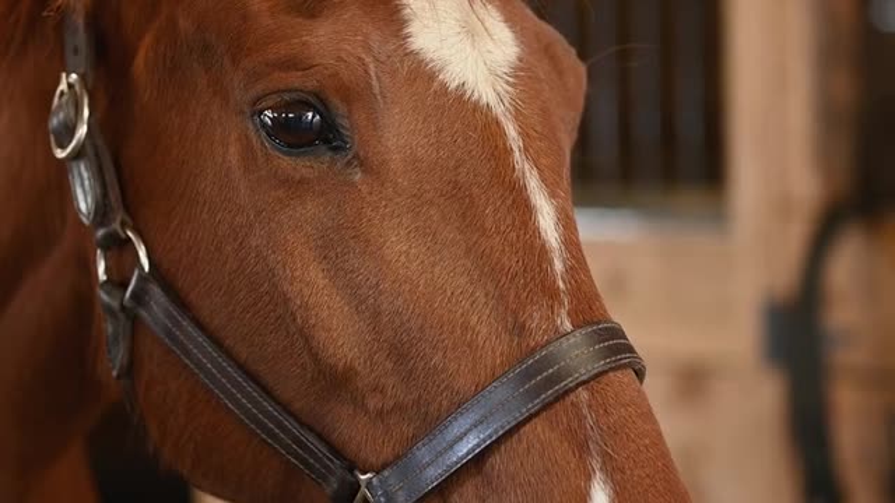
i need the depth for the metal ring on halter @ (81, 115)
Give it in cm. 128cm.
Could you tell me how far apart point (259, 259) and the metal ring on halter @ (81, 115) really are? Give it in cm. 13cm.
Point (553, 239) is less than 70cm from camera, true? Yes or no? No.
